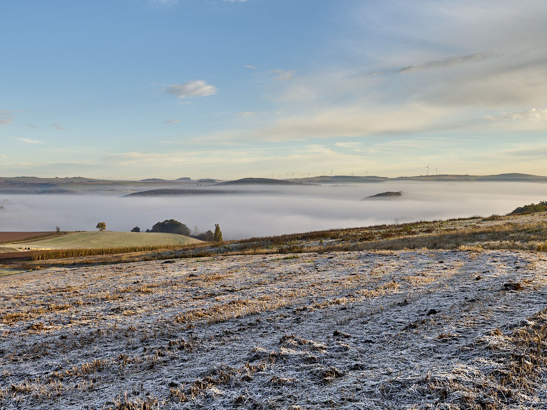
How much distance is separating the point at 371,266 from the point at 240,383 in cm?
1157

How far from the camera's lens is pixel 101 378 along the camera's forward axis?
622 cm

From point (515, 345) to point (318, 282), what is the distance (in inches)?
296

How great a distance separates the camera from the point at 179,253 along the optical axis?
41071mm

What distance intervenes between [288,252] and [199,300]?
17483 mm

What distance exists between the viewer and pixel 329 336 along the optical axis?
7357 millimetres

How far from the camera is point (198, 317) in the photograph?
31.4 ft

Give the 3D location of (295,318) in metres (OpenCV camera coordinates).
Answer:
(0.49, 2.59, 8.88)

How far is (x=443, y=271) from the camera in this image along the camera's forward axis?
13551 mm

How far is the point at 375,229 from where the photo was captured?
45.6m

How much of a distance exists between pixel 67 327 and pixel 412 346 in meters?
7.99

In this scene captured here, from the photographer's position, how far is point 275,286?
42.6 feet

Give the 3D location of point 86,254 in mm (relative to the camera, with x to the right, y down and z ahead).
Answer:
(-27437, 7249, 56536)

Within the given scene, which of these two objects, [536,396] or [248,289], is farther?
[248,289]

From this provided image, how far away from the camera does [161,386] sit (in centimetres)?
575

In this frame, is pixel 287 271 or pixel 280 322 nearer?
pixel 280 322

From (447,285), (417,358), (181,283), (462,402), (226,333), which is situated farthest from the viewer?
(181,283)

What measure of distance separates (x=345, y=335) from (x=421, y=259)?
1122cm

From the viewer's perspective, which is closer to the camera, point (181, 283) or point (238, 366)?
point (238, 366)

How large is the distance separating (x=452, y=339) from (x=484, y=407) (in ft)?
6.90

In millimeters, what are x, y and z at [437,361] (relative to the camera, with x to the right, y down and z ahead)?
(2434, 2333, 5855)

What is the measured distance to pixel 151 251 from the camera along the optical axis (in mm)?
49159

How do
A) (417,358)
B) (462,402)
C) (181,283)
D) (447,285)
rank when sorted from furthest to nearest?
(181,283), (447,285), (417,358), (462,402)
